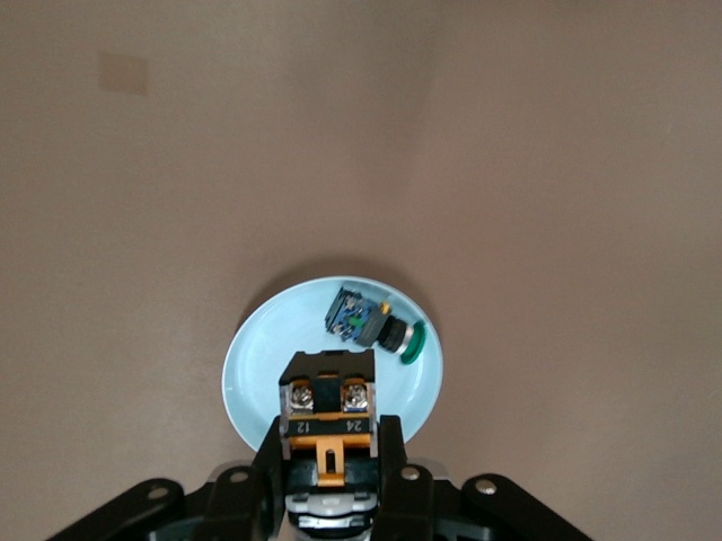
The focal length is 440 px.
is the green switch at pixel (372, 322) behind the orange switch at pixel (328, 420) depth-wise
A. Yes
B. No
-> A
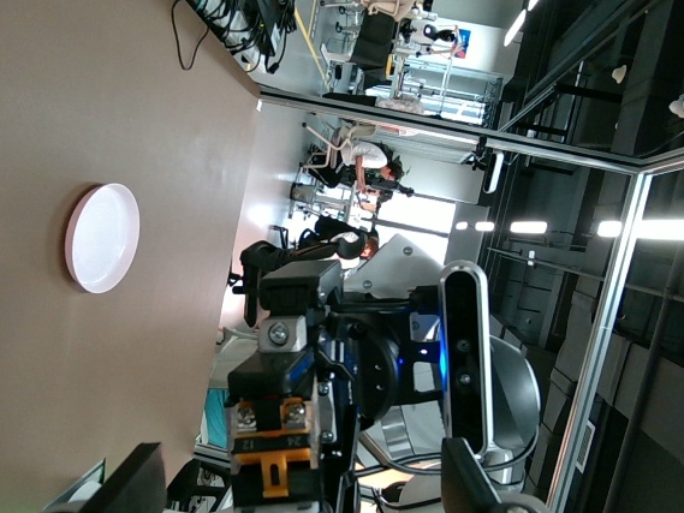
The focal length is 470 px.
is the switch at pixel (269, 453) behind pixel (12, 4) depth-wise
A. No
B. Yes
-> A
